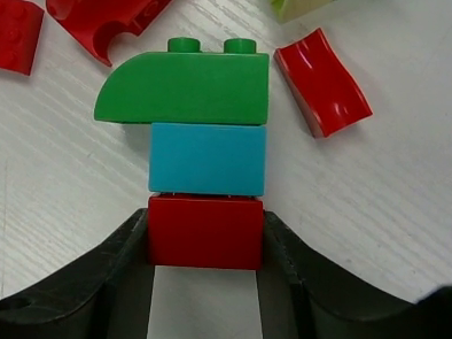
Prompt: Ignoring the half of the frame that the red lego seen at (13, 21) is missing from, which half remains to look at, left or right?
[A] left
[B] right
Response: [A] left

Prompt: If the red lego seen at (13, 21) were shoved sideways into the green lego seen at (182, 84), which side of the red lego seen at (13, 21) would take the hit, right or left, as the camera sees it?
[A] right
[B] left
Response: [A] right

